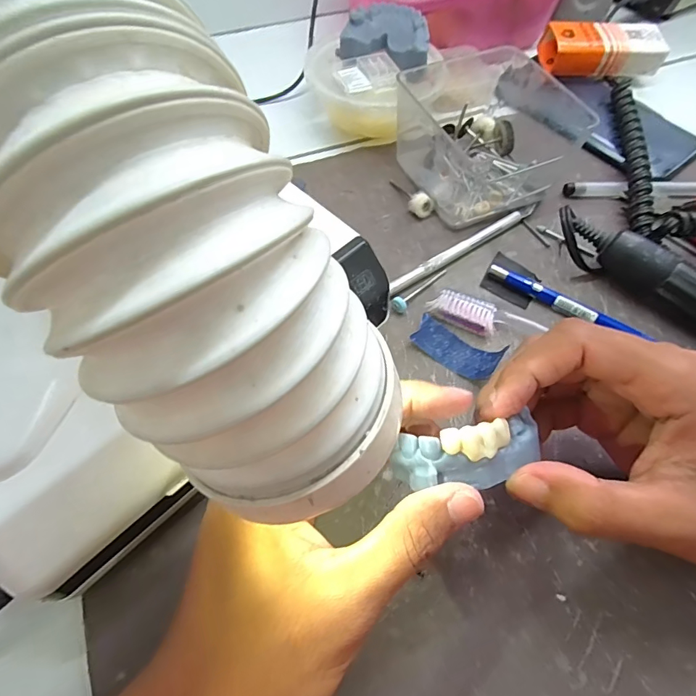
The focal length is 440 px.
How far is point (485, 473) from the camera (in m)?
0.152
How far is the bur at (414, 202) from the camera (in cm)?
30.9
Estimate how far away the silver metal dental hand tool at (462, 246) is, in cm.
28.9
